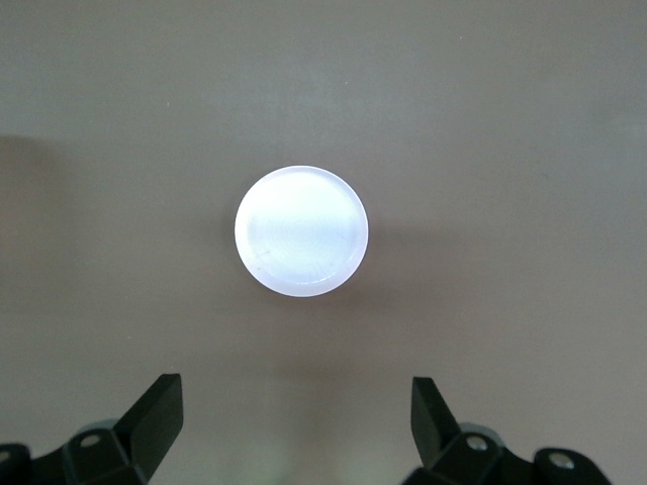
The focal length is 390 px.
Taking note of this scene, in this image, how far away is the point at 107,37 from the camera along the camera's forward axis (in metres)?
0.51

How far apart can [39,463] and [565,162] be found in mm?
625

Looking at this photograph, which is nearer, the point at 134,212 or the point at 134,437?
the point at 134,437

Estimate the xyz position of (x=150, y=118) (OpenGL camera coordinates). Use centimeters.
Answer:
(-23.8, 17.0, -52.7)

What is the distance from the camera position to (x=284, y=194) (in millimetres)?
543

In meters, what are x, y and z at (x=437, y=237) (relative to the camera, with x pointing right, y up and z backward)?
(0.160, 0.009, -0.564)

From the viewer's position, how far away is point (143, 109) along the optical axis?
52.4 cm

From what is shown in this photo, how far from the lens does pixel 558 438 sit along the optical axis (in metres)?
0.63

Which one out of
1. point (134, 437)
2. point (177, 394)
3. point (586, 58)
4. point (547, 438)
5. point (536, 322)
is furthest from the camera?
point (547, 438)

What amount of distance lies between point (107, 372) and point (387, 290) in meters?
0.45

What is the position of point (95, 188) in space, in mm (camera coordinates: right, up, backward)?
(-324, 78, -546)

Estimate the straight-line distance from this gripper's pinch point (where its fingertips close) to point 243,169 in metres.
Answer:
0.42

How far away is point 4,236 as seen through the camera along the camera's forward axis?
1.837 ft

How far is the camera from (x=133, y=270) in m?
0.57

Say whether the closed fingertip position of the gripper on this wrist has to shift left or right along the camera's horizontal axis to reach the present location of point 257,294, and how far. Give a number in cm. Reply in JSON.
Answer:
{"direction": "left", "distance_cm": 9.1}

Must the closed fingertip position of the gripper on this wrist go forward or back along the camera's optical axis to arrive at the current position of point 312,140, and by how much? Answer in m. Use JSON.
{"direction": "forward", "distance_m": 0.371}

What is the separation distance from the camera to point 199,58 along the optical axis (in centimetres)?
51.1

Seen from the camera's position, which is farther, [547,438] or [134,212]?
[547,438]

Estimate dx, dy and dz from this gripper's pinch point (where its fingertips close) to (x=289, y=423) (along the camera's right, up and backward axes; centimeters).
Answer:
(-4.8, -23.0, -46.3)

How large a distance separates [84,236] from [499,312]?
62.3cm

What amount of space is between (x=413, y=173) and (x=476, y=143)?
9.4cm

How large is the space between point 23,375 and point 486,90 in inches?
31.80

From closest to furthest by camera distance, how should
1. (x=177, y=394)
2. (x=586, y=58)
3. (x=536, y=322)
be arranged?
(x=177, y=394)
(x=586, y=58)
(x=536, y=322)

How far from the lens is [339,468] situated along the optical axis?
64.5 centimetres

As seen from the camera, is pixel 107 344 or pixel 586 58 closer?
pixel 586 58

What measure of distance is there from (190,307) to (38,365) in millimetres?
262

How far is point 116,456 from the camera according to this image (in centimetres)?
10.3
